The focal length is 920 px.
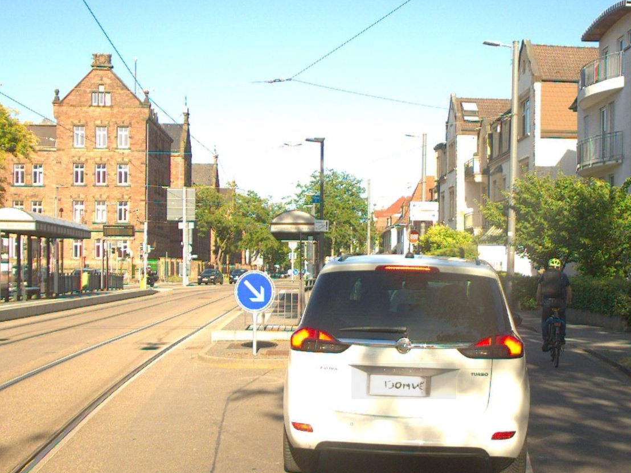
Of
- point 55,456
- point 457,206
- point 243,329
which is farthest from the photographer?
point 457,206

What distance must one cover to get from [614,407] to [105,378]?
6.87 meters

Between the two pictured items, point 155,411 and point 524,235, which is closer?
point 155,411

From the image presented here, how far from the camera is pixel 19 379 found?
13076 mm

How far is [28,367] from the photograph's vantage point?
14292mm

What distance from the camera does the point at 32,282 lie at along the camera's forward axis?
121 ft

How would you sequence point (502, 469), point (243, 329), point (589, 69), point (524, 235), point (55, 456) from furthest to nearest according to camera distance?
point (589, 69) → point (524, 235) → point (243, 329) → point (55, 456) → point (502, 469)

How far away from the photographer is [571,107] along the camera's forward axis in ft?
139

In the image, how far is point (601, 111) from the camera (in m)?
37.9

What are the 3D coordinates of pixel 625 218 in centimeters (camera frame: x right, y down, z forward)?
(1005, -56, 2937)

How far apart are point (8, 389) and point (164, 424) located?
3674 millimetres

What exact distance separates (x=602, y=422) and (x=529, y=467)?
3.66m

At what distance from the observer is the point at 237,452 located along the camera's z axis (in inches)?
304

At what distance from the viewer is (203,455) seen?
24.7 ft

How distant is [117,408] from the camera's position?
10.2 m

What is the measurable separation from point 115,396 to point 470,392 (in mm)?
6114

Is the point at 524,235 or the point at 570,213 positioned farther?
the point at 524,235

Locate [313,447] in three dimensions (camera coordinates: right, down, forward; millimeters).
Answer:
(-15, 1392, 6326)

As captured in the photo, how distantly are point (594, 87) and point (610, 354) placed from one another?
2181cm

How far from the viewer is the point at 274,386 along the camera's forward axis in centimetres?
1204

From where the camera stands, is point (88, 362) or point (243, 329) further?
point (243, 329)

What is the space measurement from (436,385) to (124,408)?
4.82 metres

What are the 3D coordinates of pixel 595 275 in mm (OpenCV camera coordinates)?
(8956, 1177, 28992)
